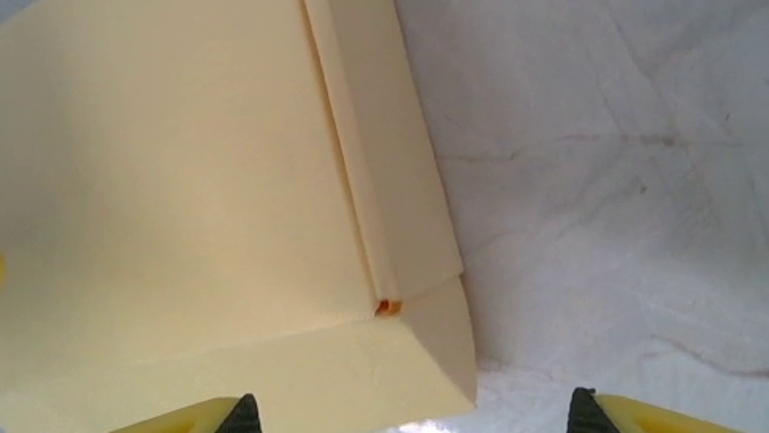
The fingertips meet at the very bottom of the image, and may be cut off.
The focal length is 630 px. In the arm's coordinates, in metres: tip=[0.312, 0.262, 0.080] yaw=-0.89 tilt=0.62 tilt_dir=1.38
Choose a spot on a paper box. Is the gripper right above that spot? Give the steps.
Paper box: pixel (186, 148)
Going straight down, the gripper lands at: (526, 334)
Gap right in the image ≈ -0.069 m
Gap up in the image ≈ 0.047 m
Image right, in the arm's axes = (cos(yaw), sin(yaw)) = (cos(-0.89), sin(-0.89)) = (0.629, -0.777)
Image up, in the arm's axes = (-sin(yaw), cos(yaw)) = (0.777, 0.629)
Move = gap right × image right + gap up × image up = -0.069 × (0.629, -0.777) + 0.047 × (0.777, 0.629) = (-0.007, 0.083) m
New position = tip + move = (0.312, 0.262) + (-0.007, 0.083) = (0.305, 0.345) m
Distance to move = √((-0.007)² + 0.083²) = 0.083 m
Lined up (within 0.02 m)? 0.083 ≥ 0.02, so no
